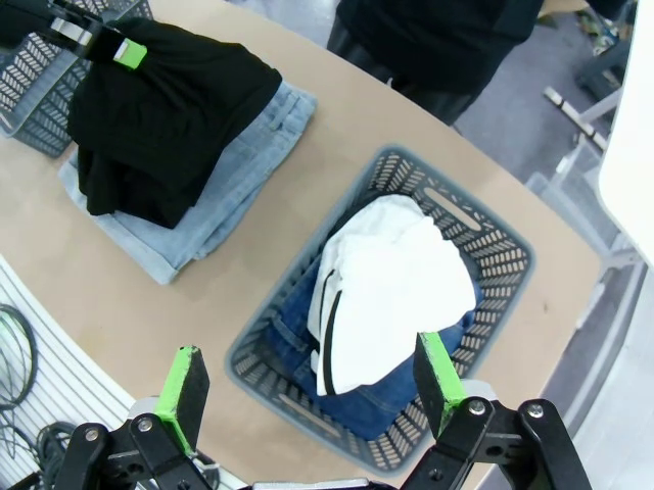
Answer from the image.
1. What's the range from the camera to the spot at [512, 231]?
38.0 cm
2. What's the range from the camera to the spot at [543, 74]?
161.2 cm
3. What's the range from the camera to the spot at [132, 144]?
31.5 cm
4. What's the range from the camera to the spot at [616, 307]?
145.4 cm
